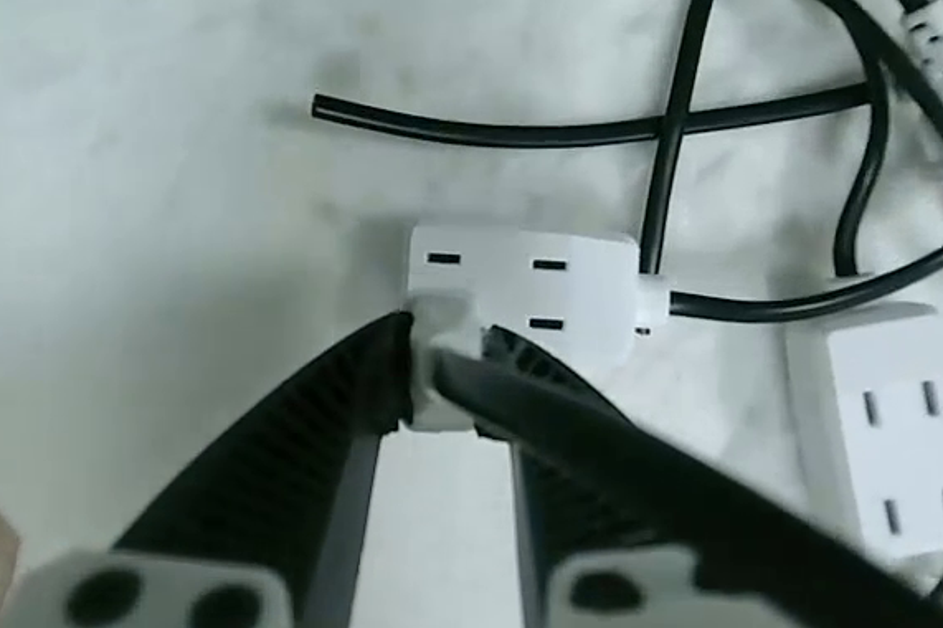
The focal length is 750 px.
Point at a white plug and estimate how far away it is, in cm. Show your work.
Position in the image: (892, 463)
Endpoints: (860, 308), (912, 556)
Size in the image = √((912 - 860)² + (556 - 308)²) = 253 px
Real size ≈ 5.3 cm
Depth = focal length × real size / size in the image = 750 × 5.3 / 253 = 15.7 cm
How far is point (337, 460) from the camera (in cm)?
9.8
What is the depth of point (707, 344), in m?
0.180
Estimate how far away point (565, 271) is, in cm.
16.6
